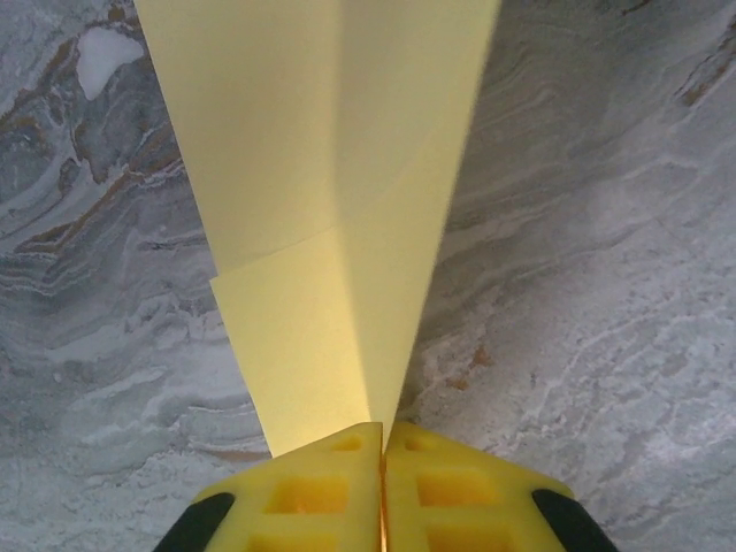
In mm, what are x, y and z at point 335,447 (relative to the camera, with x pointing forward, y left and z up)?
(78, 7, -30)

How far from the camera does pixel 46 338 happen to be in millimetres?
127

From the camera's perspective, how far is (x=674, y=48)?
0.090m

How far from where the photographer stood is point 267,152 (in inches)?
4.25

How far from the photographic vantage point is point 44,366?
127 millimetres

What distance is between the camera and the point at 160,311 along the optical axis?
0.388ft

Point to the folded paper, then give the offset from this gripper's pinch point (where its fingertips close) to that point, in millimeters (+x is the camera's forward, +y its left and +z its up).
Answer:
(328,185), offset (11, 12, 56)

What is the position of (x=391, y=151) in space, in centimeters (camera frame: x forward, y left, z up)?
(10.2, -0.4, 2.8)

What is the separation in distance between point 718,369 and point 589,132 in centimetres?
5.4

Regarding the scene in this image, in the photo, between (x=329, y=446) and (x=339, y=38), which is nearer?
(x=329, y=446)

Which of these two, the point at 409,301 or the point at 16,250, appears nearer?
the point at 409,301

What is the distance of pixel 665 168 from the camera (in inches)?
3.56

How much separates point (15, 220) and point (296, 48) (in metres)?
0.097

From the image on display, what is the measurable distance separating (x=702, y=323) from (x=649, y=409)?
2.0 cm

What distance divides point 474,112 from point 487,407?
0.213ft

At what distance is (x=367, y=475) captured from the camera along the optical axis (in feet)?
0.225

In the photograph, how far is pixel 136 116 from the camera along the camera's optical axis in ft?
0.396

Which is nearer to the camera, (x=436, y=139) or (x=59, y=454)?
(x=436, y=139)
